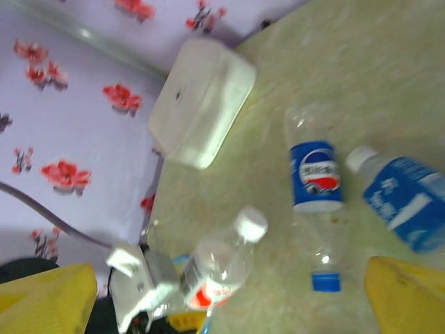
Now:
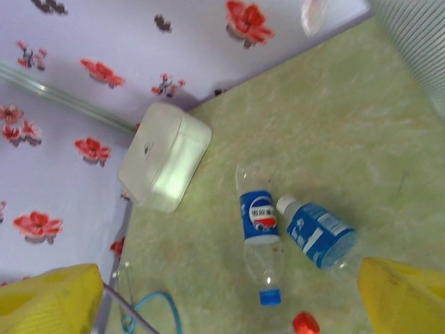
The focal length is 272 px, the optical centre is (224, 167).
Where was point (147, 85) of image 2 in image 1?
[181, 17]
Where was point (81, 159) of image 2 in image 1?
[110, 108]
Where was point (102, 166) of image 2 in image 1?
[132, 116]
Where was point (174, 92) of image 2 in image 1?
[213, 25]
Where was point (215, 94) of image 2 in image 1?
[263, 26]
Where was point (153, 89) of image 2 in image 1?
[187, 22]
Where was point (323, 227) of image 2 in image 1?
[432, 193]
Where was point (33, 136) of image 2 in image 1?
[58, 79]
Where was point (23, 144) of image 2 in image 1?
[49, 87]
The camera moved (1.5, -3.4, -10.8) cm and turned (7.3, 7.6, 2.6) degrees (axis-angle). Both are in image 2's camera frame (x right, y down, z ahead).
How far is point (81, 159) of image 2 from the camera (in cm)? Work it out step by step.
Same point in image 1: (110, 108)
Lens distortion: small
Corrected for the turn = (110, 108) rotated by (-7.3, -7.6, -2.6) degrees = (66, 147)
Disparity in x = 66 − 81 = -15 px
Pixels from centre = 66 − 224 = -158 px
Depth = (focal length × move right − pixels from centre × move ahead) ÷ disparity = (272 × 1.5 − (-158) × (-10.8)) ÷ (-15) = (408 − 1706.4) ÷ (-15) = -1298.4 ÷ (-15) = 86.6 cm
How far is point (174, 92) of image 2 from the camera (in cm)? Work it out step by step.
Same point in image 1: (213, 25)
Lens distortion: small
Corrected for the turn = (213, 25) rotated by (-7.3, -7.6, -2.6) degrees = (173, 66)
Disparity in y = 66 − 92 = -26 px
Pixels from centre = 66 − 167 = -101 px
Depth = (focal length × move down − pixels from centre × move ahead) ÷ disparity = (272 × (-3.4) − (-101) × (-10.8)) ÷ (-26) = (-924.8 − 1090.8) ÷ (-26) = -2015.6 ÷ (-26) = 77.5 cm
